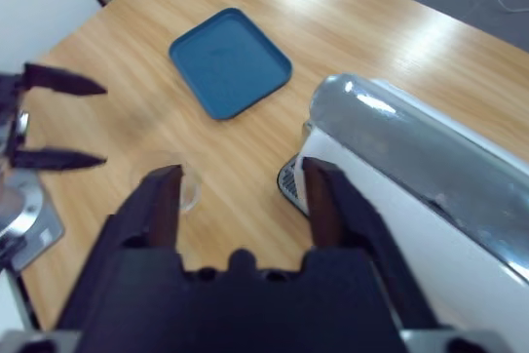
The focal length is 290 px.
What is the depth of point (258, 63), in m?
0.52
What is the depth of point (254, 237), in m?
0.40
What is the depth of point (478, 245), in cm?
14.8
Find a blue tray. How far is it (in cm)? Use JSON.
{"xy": [231, 65], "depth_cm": 53.5}
